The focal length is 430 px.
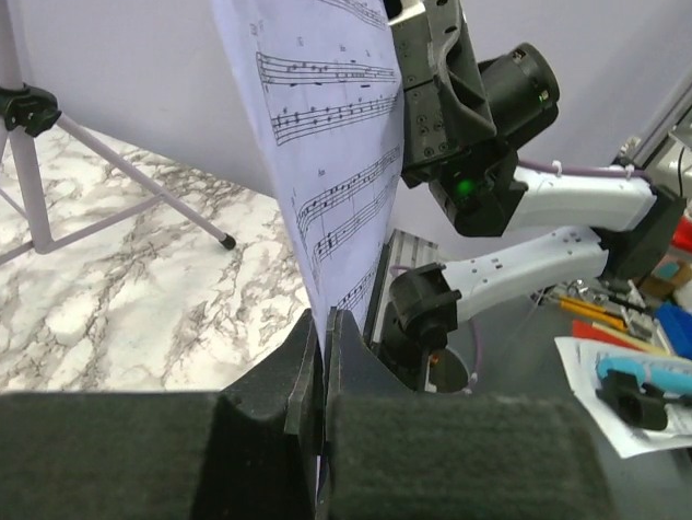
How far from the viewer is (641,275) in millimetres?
517

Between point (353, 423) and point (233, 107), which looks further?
point (233, 107)

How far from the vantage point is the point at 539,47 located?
607mm

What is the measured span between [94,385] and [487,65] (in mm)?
491

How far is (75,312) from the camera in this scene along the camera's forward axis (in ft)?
1.66

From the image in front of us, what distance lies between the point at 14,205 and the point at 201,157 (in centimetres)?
31.8

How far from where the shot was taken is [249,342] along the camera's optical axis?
0.55 m

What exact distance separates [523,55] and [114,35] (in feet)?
2.30

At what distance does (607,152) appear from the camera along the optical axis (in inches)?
26.27

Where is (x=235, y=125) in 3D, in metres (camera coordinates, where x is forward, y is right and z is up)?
(0.776, -0.200, 0.243)

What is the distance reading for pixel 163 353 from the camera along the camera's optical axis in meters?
0.50

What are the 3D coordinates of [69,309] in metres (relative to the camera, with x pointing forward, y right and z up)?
(0.507, -0.330, -0.059)

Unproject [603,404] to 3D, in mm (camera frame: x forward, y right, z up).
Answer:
(645, 396, -221)

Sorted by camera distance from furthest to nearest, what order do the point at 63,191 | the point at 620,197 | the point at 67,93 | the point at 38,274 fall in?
1. the point at 67,93
2. the point at 63,191
3. the point at 38,274
4. the point at 620,197

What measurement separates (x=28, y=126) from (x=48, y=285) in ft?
0.71

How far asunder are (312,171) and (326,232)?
20 millimetres

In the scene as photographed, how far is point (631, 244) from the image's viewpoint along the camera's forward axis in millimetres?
481

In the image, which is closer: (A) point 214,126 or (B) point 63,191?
(B) point 63,191

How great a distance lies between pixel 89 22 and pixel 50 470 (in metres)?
0.91

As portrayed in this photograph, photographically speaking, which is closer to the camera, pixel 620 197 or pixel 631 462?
pixel 620 197

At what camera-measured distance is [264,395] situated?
75 millimetres

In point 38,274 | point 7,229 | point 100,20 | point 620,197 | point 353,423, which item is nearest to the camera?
point 353,423

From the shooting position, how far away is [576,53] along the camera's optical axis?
60.3 centimetres
